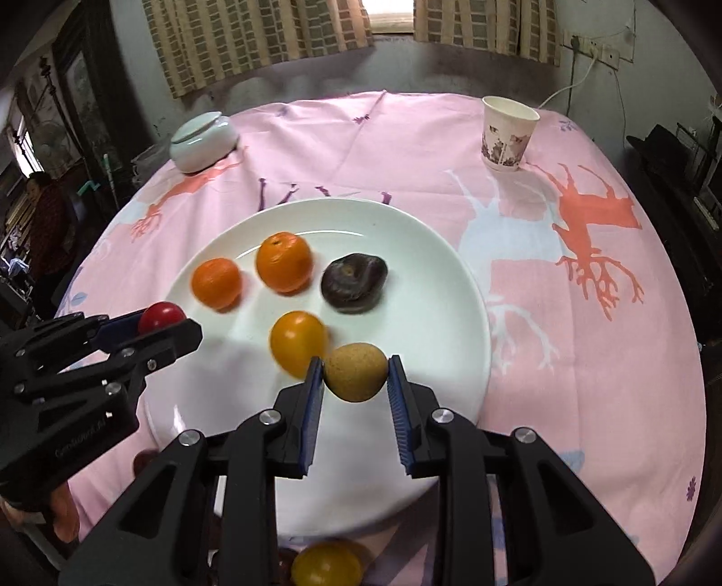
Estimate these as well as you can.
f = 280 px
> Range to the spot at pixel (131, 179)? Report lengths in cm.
103.7 centimetres
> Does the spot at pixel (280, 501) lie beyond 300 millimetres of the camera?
no
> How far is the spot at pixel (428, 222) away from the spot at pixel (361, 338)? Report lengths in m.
0.131 metres
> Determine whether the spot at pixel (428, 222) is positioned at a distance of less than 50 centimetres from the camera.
yes
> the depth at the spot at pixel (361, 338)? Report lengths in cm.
19.1 centimetres
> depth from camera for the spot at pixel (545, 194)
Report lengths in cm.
24.7 centimetres
